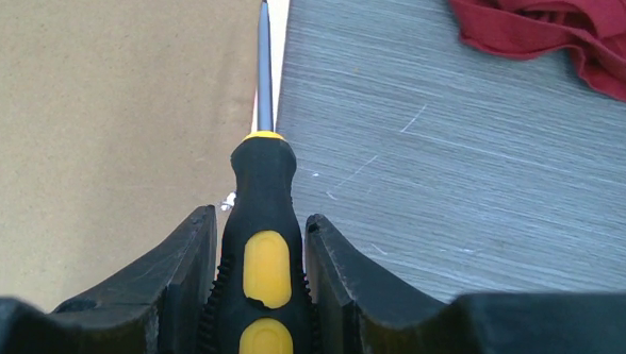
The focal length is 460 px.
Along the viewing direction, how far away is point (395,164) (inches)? 12.8
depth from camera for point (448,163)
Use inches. 13.0
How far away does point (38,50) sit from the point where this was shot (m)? 0.297
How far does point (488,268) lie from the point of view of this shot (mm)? 322
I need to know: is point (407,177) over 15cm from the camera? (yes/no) Yes.
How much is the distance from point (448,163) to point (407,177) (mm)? 31
